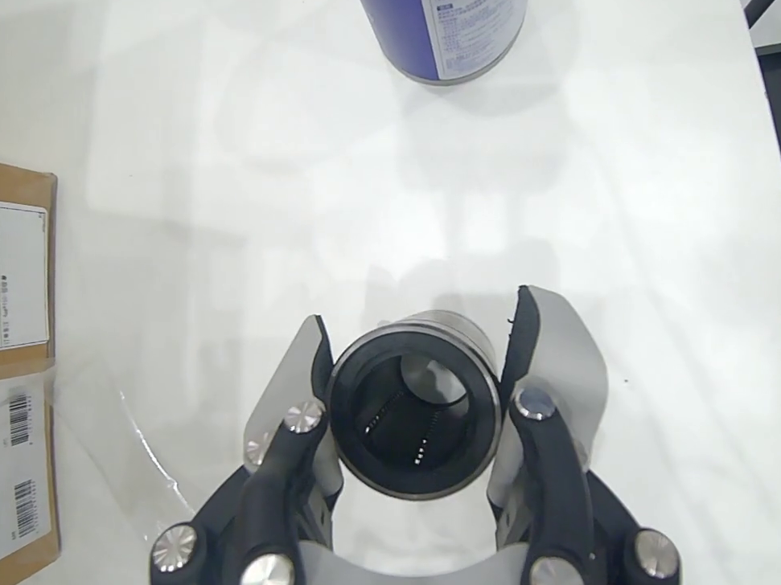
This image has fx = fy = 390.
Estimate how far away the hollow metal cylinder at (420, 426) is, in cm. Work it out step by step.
Physical size ≈ 4.9 cm
Endpoints: (391, 324), (441, 497)
Size in pixels = √((441 - 391)² + (497 - 324)²) = 180 px
Depth = focal length · physical size / size in pixels = 390 · 4.9 / 180 = 10.6 cm
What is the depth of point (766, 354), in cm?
15.1
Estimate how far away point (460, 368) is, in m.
0.104
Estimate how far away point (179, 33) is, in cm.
18.0
